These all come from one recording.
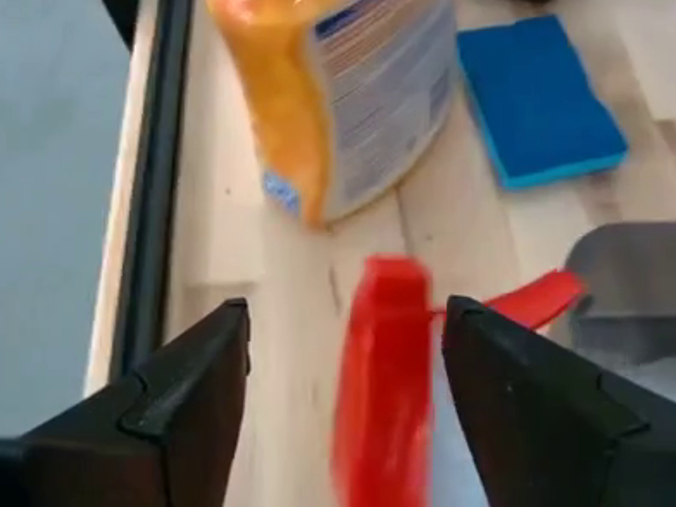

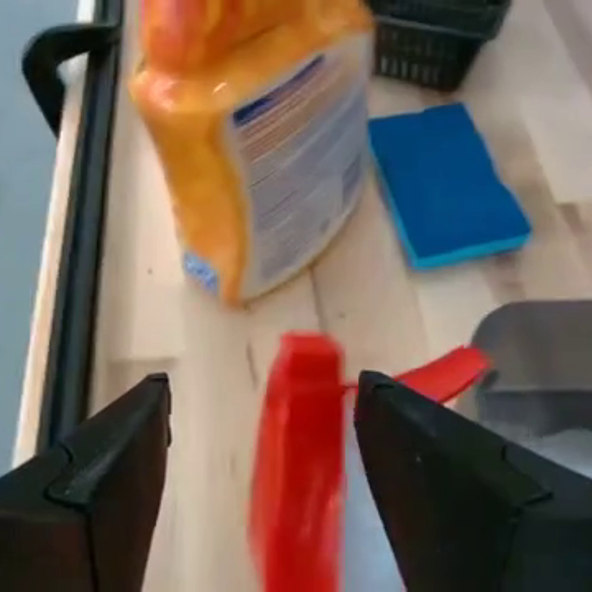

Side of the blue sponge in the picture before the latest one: right.
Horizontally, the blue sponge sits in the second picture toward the right.
